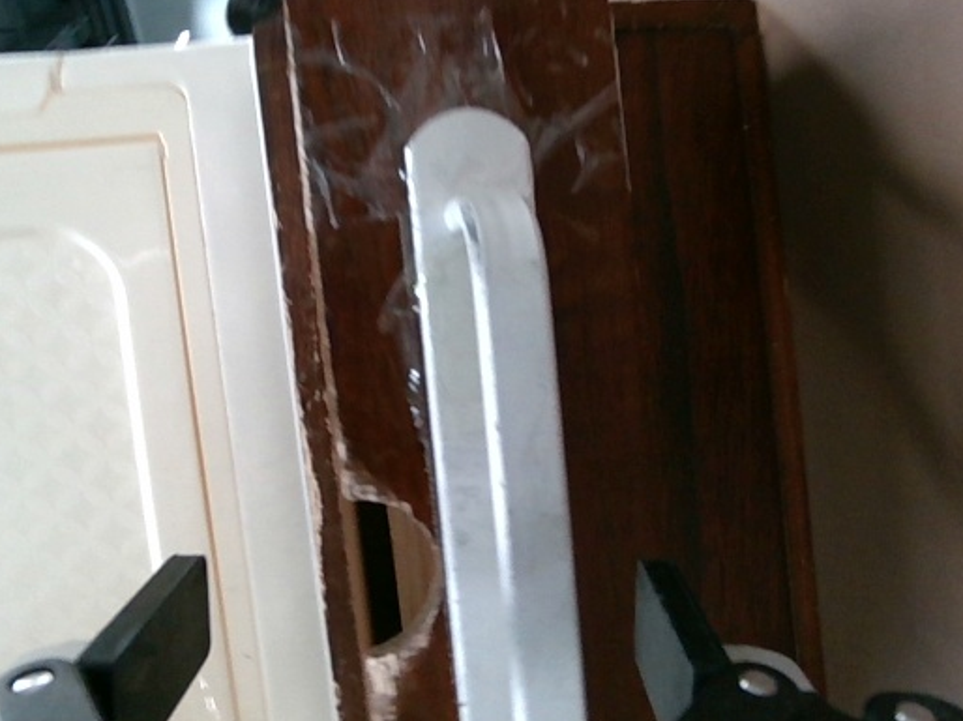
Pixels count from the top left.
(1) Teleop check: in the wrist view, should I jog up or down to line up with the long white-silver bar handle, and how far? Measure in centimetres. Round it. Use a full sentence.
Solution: To line the gripper up with the long white-silver bar handle in its own frame, it must move 3 centimeters up.
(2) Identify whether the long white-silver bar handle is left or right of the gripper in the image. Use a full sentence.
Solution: The long white-silver bar handle lies to the gripper's right.
